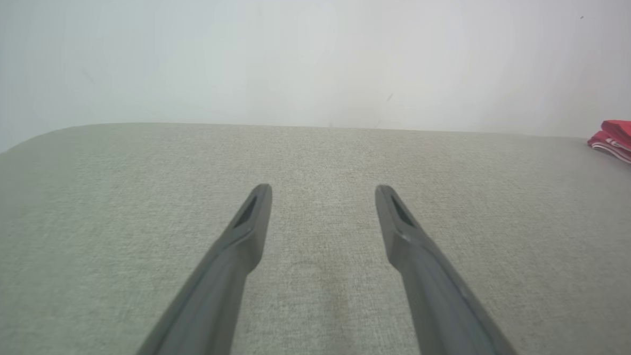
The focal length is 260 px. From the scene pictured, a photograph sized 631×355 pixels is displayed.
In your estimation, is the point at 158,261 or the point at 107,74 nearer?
the point at 158,261

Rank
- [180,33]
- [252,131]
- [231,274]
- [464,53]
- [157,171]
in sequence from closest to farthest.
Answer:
[231,274] → [157,171] → [252,131] → [180,33] → [464,53]

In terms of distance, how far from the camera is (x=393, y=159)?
0.968 feet

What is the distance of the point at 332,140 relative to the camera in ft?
1.082

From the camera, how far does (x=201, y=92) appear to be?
0.508m

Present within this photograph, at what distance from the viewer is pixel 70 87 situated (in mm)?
468

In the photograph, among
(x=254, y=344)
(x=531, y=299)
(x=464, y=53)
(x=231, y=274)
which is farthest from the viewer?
(x=464, y=53)

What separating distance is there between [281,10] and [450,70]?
0.364m

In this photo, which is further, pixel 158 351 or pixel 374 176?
pixel 374 176

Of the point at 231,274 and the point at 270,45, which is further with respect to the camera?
the point at 270,45

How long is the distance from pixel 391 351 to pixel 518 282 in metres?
0.106

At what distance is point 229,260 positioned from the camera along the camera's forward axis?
0.074 meters

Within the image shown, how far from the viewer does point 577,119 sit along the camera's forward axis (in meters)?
0.642

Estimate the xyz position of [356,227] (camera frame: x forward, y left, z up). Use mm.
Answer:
(196, -32, -39)

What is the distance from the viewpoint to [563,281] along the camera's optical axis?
0.171 m

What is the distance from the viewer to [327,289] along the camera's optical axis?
0.506 feet

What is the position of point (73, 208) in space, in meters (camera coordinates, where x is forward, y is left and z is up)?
(0.198, 0.195, -0.025)

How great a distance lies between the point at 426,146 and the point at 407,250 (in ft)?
0.968

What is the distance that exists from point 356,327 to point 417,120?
0.547m

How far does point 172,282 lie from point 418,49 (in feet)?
1.855

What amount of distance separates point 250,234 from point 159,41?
0.522 m

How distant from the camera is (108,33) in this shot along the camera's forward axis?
17.15 inches

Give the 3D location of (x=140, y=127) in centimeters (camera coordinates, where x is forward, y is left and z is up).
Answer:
(34.7, 23.9, 6.8)
